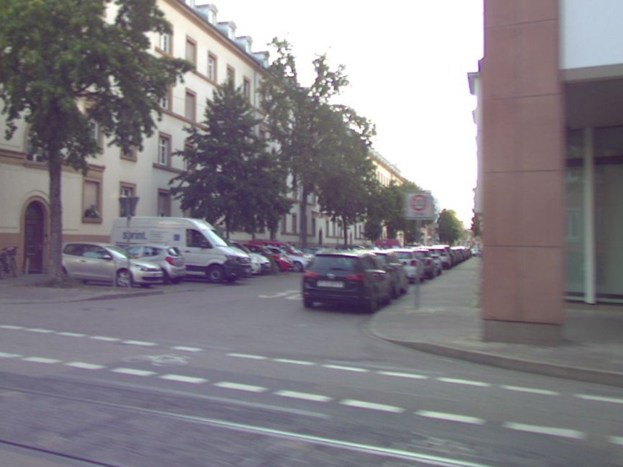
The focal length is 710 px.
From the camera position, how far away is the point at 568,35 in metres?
11.2

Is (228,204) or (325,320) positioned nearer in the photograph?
(325,320)

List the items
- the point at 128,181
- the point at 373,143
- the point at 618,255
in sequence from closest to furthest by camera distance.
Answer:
the point at 618,255 < the point at 128,181 < the point at 373,143

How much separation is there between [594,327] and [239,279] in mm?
16402

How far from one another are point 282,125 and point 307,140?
2312 millimetres

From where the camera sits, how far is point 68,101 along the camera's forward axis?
1835 centimetres

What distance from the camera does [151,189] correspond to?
37.9 metres

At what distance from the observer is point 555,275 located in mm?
11078

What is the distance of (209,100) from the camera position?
152ft

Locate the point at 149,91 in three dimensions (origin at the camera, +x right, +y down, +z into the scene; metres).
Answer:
(-5.22, -4.49, 22.52)

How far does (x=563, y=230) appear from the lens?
11145mm

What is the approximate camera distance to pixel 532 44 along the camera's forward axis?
36.8 feet

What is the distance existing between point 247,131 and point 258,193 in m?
4.07

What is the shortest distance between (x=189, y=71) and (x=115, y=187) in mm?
11411

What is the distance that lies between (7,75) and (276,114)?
3313 centimetres

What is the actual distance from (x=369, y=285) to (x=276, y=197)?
20.5 meters

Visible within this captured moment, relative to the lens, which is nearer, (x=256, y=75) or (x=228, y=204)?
(x=228, y=204)

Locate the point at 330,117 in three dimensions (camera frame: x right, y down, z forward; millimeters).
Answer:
(1204, -8159, 52455)

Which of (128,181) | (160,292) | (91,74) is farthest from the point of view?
(128,181)

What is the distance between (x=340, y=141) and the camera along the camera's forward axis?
53276 mm

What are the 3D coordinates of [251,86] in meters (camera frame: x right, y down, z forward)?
(-4.73, -11.16, 55.54)

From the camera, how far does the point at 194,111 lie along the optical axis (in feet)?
144

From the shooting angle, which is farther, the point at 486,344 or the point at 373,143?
the point at 373,143
